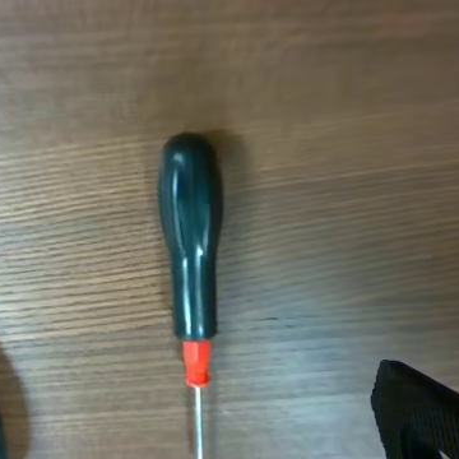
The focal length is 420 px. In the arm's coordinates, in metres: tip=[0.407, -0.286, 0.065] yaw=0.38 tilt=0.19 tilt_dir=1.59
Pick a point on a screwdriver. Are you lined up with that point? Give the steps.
Screwdriver: at (191, 255)
Going straight down, the gripper lands at: (163, 268)
Error right in the picture: about 0.010 m
Error up in the picture: about 0.011 m
Picture right, in the arm's axes = (cos(yaw), sin(yaw)) = (cos(0.38), sin(0.38)) = (0.929, 0.371)
Picture up, in the arm's axes = (-sin(yaw), cos(yaw)) = (-0.371, 0.929)
Move = error right * picture right + error up * picture up = 0.010 * (0.929, 0.371) + 0.011 * (-0.371, 0.929) = (0.005, 0.014) m
Target = tip + move = (0.407, -0.286) + (0.005, 0.014) = (0.412, -0.272) m
Distance to move = sqrt(0.005^2 + 0.014^2) = 0.015 m
Lined up (within 0.02 m)? 0.015 < 0.02, so yes
